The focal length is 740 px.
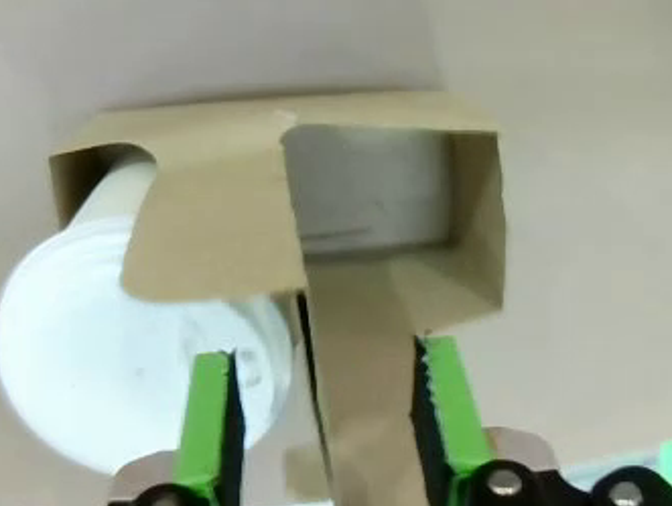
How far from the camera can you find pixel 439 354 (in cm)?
14.1

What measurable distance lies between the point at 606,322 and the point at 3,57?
1.213 feet

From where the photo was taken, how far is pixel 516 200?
39.0cm

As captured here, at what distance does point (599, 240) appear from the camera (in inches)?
15.98

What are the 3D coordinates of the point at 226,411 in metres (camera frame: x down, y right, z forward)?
(0.030, -0.020, 0.134)

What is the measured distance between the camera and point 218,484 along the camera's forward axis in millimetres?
115

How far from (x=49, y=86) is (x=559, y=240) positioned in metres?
0.285

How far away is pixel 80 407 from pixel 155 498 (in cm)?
10.5

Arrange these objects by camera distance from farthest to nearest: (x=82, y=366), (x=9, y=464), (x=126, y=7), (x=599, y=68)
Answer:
(x=9, y=464) > (x=599, y=68) > (x=126, y=7) > (x=82, y=366)

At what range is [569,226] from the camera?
0.400m

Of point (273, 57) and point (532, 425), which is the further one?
point (532, 425)

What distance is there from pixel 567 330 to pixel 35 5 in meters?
0.345

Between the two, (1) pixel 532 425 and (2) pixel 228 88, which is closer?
(2) pixel 228 88

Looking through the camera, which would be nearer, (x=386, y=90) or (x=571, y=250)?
(x=386, y=90)

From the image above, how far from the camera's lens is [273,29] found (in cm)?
34.2

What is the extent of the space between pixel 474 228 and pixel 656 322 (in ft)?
0.532

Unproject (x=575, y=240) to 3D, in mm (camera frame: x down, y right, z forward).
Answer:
(-6, 136, 404)

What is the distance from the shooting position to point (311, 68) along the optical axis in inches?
13.84

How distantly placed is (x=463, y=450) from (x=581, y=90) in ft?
0.990

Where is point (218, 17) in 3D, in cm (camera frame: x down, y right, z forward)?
(-11.3, -5.6, 33.6)

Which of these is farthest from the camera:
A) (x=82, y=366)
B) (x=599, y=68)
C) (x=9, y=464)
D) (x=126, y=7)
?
(x=9, y=464)

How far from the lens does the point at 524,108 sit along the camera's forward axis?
372 millimetres

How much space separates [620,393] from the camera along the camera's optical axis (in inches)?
17.71
